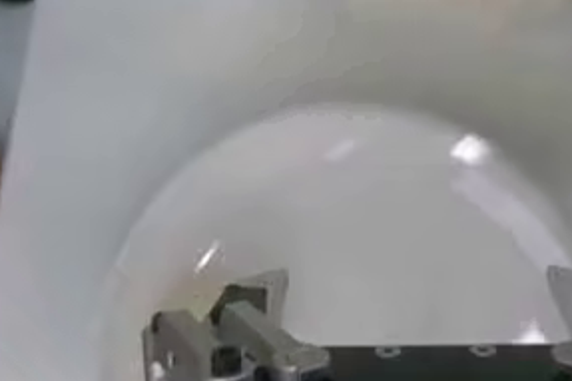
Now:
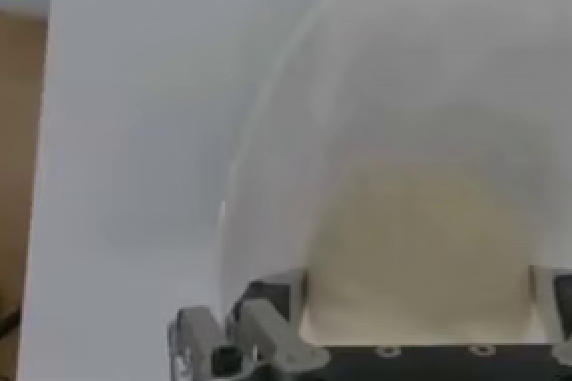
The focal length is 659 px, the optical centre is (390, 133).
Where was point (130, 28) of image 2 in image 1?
[48, 205]
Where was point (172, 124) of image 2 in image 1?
[70, 260]
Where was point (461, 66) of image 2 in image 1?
[235, 228]
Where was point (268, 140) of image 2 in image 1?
[126, 270]
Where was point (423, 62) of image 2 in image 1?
[214, 226]
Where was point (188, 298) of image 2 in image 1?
[73, 365]
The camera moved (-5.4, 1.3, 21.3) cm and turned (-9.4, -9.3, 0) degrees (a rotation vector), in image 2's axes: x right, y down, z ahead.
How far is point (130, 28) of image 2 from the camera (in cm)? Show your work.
Same point in image 1: (48, 205)
Lens distortion: small
With the camera's turn undone = (48, 205) rotated by (9.4, 9.3, 0) degrees = (175, 95)
Shift in y = 95 − 28 = 67 px
Pixels from centre = 95 − 133 = -38 px
Depth = (focal length × move down − pixels from centre × move ahead) ÷ shift = (659 × 1.3 − (-38) × 21.3) ÷ 67 = (856.7 − (-809.4)) ÷ 67 = 1666.1 ÷ 67 = 24.9 cm
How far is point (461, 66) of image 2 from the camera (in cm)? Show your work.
Same point in image 1: (235, 228)
Lens distortion: small
With the camera's turn undone = (235, 228) rotated by (9.4, 9.3, 0) degrees = (346, 118)
Shift in x = 346 − 461 = -115 px
Pixels from centre = 346 − 390 = -44 px
Depth = (focal length × move right − pixels from centre × move ahead) ÷ shift = (659 × (-5.4) − (-44) × 21.3) ÷ (-115) = (-3558.6 − (-937.2)) ÷ (-115) = -2621.4 ÷ (-115) = 22.8 cm
